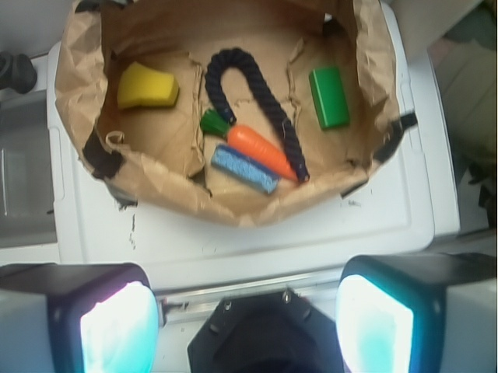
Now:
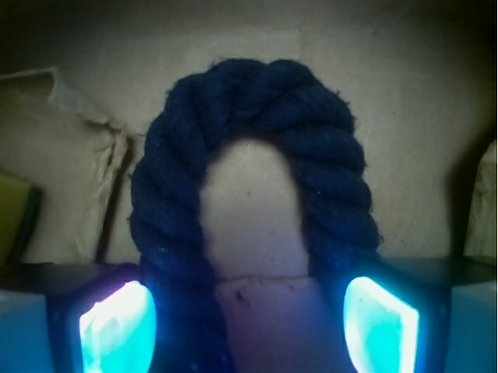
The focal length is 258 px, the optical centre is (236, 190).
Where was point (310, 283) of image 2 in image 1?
[252, 99]
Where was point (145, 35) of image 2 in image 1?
[203, 42]
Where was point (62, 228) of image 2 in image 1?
[188, 91]
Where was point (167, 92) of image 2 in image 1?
[211, 56]
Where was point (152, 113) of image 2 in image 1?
[208, 61]
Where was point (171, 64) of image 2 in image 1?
[211, 49]
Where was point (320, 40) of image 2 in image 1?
[248, 39]
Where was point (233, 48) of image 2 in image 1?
[226, 43]
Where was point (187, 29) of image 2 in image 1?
[214, 40]
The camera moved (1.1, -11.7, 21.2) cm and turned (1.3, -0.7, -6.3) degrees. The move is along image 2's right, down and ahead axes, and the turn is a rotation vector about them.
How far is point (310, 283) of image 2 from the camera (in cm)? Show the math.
Match in image 1: (252, 99)
Lens distortion: small
Corrected for the turn = (252, 99) rotated by (-1.3, 0.7, 6.3) degrees = (265, 108)
Disparity in y = 108 - 283 = -175 px
Pixels from centre = 108 - 190 = -82 px
Depth = (focal length · move down - pixels from centre · move ahead) / disparity = (258 · (-11.7) - (-82) · 21.2) / (-175) = (-3018.6 - (-1738.4)) / (-175) = -1280.2 / (-175) = 7.3 cm
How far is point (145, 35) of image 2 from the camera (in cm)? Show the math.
Match in image 1: (203, 42)
Lens distortion: too large to triangulate
Depth ≈ 7.1 cm
